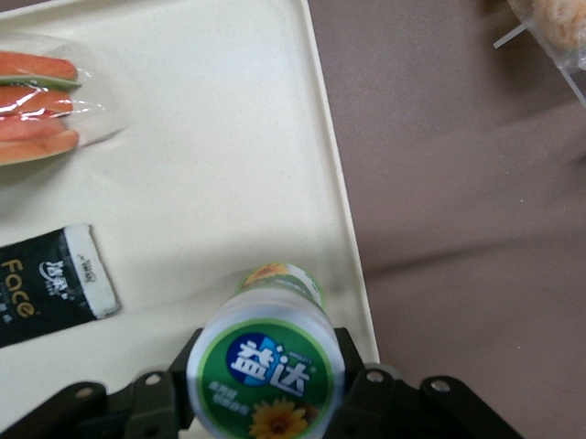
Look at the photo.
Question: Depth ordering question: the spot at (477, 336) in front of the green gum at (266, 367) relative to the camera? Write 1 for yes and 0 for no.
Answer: 0

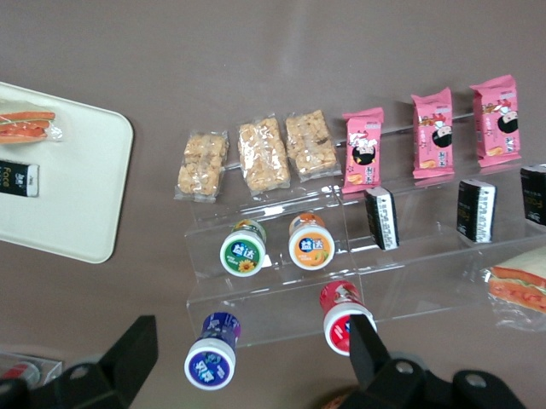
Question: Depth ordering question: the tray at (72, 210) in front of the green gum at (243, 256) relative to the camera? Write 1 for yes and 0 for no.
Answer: 0

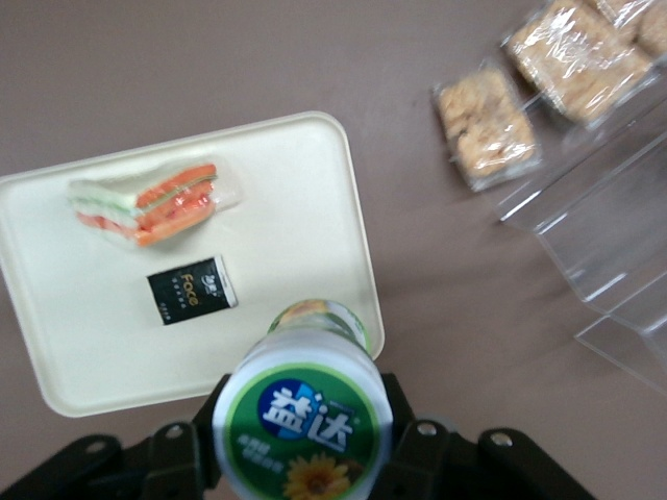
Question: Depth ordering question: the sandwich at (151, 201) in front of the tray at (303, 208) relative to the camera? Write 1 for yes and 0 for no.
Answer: 1

